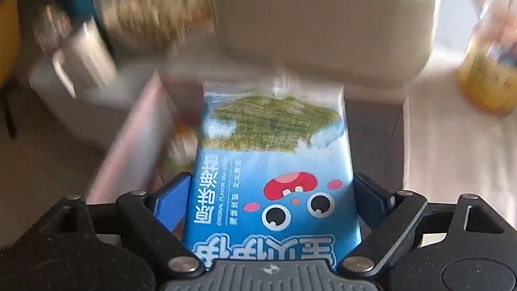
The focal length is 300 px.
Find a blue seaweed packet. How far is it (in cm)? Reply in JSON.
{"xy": [271, 176], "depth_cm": 12.5}
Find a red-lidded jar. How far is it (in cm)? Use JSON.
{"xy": [506, 45], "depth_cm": 19.9}
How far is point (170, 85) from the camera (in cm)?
23.5
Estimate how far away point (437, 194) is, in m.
0.204
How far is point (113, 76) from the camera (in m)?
0.565
